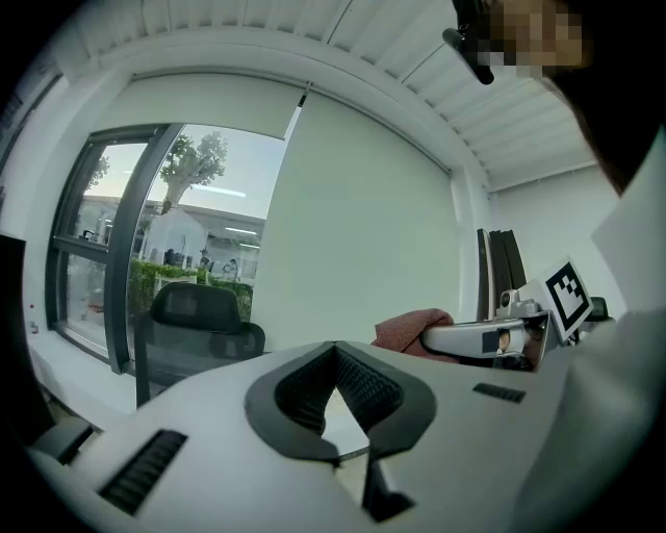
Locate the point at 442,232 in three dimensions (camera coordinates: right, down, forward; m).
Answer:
(1.028, -0.310, 1.283)

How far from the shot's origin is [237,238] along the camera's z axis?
767mm

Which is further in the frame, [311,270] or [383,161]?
[383,161]

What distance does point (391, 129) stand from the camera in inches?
45.26

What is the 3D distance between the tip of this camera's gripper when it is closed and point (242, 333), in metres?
0.60

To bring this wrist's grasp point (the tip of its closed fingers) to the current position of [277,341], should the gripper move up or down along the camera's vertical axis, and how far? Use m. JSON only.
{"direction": "down", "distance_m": 0.321}

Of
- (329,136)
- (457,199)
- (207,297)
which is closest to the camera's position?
(207,297)

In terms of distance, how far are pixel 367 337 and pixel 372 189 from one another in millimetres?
956

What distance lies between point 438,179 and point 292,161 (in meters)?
1.50

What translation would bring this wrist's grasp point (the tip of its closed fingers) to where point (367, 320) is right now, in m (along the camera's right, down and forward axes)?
(0.201, 0.272, 0.790)

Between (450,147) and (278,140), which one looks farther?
(450,147)

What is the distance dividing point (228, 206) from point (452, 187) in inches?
86.00

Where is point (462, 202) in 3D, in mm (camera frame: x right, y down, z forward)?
(1437, -703, 1384)

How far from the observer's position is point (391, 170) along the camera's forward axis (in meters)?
1.08

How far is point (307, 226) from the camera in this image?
2.641 feet

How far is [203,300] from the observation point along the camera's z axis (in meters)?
0.49

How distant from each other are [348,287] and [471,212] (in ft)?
5.31

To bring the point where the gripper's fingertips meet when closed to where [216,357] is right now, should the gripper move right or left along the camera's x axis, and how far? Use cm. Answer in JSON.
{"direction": "left", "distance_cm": 43.7}

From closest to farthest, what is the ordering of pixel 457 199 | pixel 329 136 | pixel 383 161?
pixel 329 136, pixel 383 161, pixel 457 199

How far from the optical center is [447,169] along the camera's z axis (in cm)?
147.9

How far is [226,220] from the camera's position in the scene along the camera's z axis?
74.8 centimetres

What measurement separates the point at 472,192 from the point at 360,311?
1859 mm

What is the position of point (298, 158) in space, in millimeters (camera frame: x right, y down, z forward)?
(-203, -626, 805)

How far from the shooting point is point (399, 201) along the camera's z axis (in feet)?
3.53

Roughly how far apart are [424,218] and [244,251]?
134.1 centimetres

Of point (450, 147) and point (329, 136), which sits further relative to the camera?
point (450, 147)

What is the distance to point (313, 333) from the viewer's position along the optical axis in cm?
77.2
